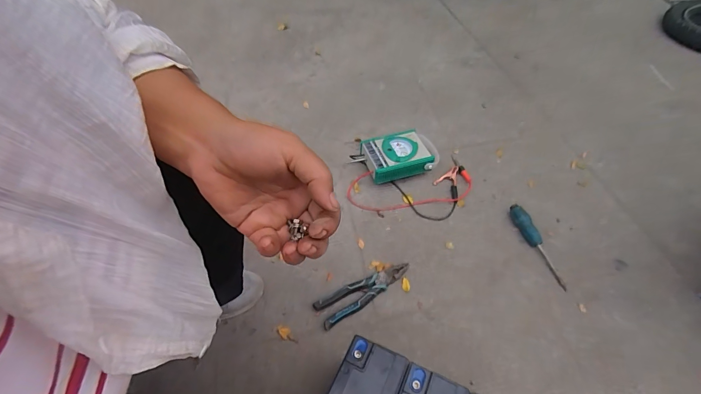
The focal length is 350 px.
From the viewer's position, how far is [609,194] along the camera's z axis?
79.6cm

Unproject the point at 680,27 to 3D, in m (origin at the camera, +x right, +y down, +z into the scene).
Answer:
(1.181, -0.607, 1.241)

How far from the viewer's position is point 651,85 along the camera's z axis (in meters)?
1.070

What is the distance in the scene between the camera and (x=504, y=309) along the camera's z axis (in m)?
0.626

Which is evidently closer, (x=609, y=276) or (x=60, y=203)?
(x=60, y=203)

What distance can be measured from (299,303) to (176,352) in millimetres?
384

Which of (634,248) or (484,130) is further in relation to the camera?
(484,130)

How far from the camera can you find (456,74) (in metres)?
1.118

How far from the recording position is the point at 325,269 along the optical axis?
698mm

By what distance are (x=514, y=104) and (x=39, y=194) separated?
1.024m

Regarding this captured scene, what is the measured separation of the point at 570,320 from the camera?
0.636 m

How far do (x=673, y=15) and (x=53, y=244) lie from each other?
1889mm

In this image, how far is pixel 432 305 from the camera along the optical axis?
2.079 feet

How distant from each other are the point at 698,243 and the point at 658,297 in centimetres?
18.2

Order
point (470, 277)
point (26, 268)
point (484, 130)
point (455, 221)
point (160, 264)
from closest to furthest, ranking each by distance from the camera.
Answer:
point (26, 268), point (160, 264), point (470, 277), point (455, 221), point (484, 130)

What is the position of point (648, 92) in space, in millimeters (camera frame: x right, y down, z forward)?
(883, -309, 1028)

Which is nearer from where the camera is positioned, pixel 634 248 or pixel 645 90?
pixel 634 248

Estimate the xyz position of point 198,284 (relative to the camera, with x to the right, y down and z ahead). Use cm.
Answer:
(-14.4, 8.3, 32.9)

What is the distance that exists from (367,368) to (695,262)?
720mm

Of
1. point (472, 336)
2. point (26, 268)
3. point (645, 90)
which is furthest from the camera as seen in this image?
point (645, 90)

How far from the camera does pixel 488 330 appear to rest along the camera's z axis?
23.82 inches

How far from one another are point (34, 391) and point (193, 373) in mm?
428

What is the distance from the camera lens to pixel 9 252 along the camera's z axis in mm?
140
